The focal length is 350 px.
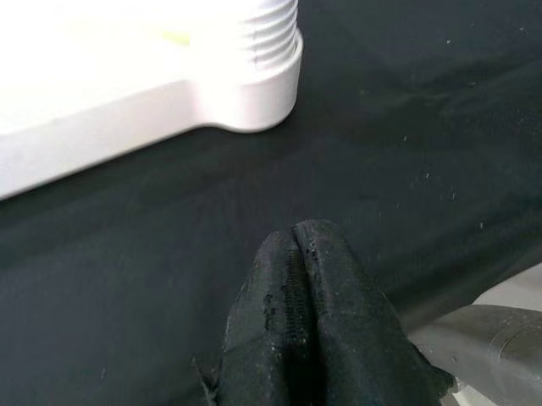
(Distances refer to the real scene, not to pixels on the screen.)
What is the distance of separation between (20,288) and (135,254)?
0.180 feet

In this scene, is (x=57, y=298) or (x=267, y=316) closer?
(x=267, y=316)

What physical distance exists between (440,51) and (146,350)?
284 mm

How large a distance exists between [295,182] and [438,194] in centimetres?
8.8

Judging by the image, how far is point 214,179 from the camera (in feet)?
0.668

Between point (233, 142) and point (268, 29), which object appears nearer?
point (268, 29)

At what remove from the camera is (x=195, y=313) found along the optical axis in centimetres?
17.0

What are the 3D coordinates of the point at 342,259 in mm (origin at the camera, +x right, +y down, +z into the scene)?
(14, 12, 73)

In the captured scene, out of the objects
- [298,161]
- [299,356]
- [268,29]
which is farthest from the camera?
[298,161]

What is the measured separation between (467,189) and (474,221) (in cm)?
2.0

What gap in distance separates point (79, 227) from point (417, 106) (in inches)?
8.97

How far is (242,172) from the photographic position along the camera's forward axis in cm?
20.7

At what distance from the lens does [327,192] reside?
0.678ft

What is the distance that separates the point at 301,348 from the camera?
60 mm

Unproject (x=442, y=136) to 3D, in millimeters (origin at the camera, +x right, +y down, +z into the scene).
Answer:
(112, -44, 231)

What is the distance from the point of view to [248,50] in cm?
16.8

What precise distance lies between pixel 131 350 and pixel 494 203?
0.220 meters

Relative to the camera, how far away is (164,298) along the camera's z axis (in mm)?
172

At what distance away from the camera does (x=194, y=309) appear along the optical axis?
171mm

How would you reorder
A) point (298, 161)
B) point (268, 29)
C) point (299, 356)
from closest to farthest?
point (299, 356), point (268, 29), point (298, 161)

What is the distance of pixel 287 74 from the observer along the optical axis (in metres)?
0.190

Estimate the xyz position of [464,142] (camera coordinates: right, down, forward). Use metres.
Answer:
(0.126, -0.040, 0.230)

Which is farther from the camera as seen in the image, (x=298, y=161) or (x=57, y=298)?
(x=298, y=161)
